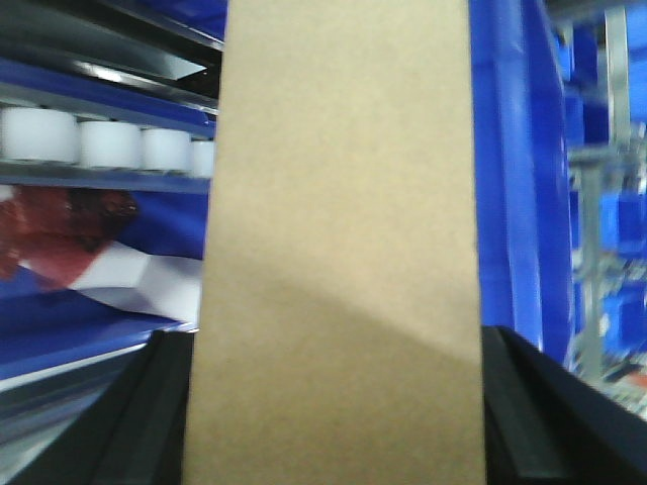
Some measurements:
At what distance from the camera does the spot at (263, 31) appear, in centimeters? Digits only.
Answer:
10.2
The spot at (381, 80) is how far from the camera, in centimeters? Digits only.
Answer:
9.8
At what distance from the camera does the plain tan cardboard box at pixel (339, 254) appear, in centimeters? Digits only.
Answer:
9.3
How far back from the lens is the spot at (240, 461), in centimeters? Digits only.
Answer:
8.3
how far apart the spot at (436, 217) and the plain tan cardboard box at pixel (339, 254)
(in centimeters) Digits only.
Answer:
1.9
